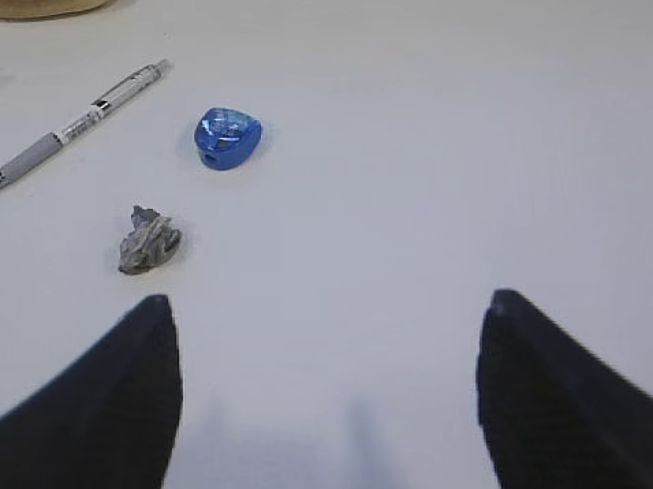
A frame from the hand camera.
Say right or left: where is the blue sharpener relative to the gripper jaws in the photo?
left
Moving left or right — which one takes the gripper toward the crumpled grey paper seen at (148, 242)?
left
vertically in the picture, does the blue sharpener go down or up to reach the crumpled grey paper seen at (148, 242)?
down
